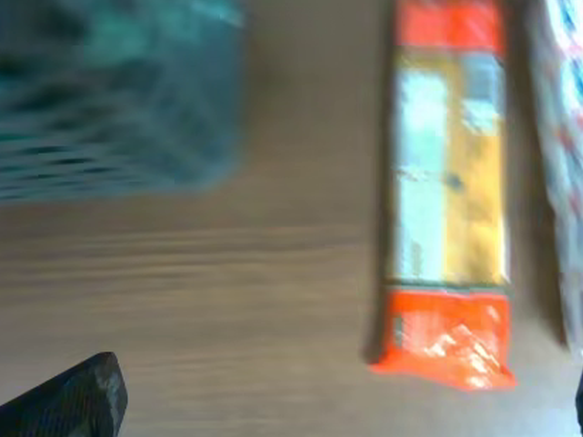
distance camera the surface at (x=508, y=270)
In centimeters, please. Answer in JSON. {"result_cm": 33.4}
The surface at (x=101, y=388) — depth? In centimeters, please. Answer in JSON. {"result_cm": 9.2}
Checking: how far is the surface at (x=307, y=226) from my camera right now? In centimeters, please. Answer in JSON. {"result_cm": 37.3}
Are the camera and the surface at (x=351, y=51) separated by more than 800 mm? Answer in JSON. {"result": false}
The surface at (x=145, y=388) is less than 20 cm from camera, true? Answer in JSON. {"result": false}
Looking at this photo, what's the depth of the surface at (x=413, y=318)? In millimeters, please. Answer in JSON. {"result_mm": 311}
